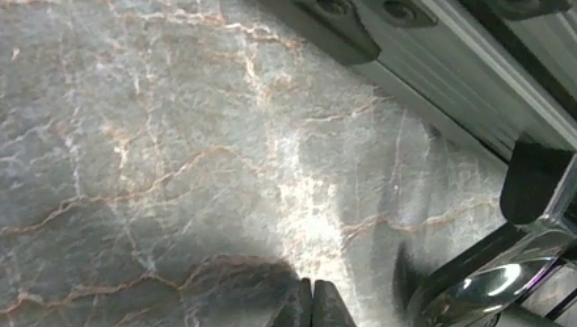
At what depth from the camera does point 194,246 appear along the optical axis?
13.2cm

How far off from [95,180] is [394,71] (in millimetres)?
68

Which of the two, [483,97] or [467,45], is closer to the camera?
[467,45]

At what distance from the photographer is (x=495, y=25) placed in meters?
0.094

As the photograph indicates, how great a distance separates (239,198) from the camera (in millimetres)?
137

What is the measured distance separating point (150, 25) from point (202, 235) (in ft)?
0.154

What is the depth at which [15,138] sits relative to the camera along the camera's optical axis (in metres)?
0.110

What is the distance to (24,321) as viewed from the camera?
0.114 m

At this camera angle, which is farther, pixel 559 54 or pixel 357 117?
pixel 357 117

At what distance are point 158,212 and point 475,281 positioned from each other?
0.279ft

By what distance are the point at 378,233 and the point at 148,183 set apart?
69mm

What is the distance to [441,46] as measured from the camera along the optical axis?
103 millimetres

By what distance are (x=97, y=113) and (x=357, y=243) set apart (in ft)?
0.255

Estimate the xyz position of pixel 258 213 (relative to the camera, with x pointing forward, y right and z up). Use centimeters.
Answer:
(14.0, -0.7, -1.3)

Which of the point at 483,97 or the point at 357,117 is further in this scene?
the point at 357,117

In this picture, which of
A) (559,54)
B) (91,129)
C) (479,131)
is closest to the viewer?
(559,54)

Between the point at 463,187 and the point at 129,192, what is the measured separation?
4.20 inches

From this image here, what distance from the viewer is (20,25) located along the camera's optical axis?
109 mm

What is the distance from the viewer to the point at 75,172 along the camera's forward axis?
0.381ft

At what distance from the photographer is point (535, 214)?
129 mm

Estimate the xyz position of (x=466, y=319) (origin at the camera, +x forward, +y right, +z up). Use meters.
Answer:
(0.155, 0.050, -0.044)

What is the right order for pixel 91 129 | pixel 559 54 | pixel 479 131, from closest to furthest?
pixel 559 54
pixel 91 129
pixel 479 131

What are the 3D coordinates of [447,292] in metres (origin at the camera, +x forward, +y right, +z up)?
(0.152, 0.044, -0.035)
